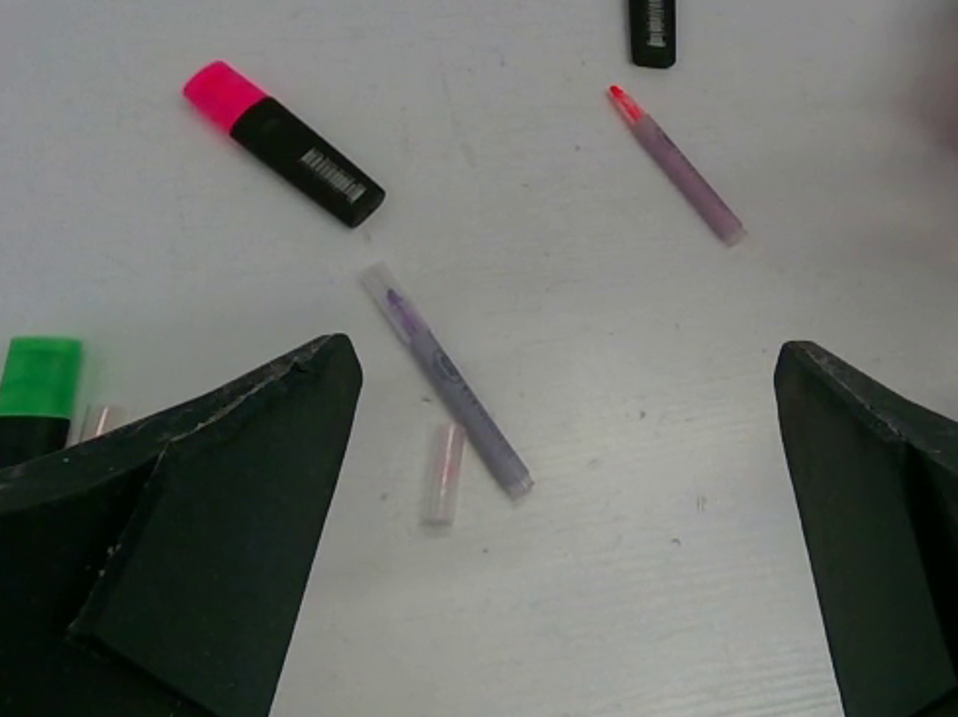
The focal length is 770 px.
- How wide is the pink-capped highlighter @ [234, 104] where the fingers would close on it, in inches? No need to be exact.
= 1
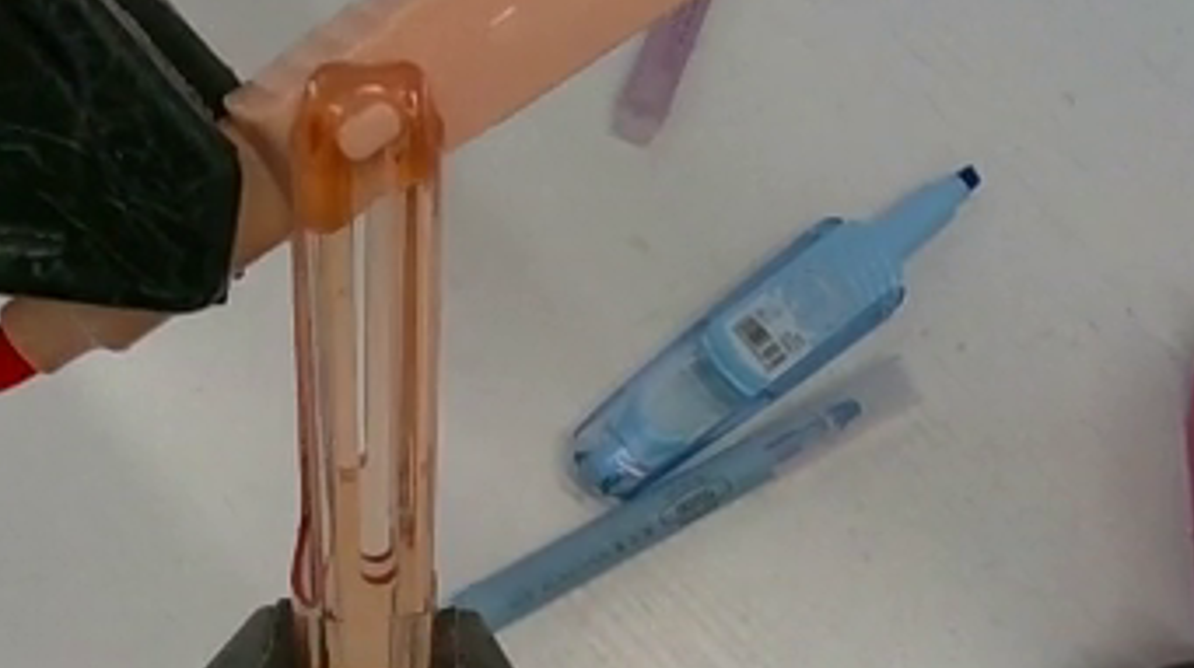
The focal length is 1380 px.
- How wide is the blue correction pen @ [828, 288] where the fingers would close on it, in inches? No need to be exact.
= 1
